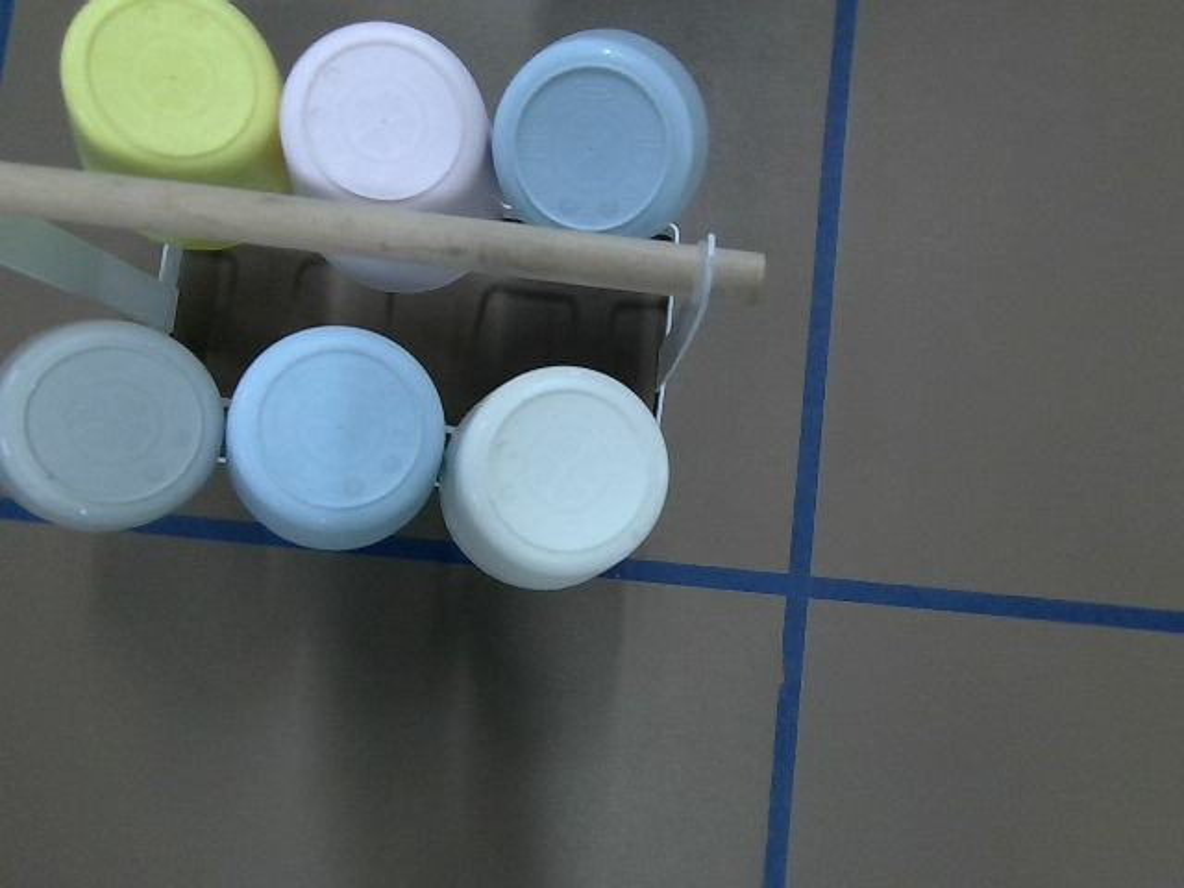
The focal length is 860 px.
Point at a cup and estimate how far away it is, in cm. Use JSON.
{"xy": [557, 470], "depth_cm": 23.1}
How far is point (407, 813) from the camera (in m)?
0.376
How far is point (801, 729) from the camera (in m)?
0.381
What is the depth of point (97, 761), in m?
0.377
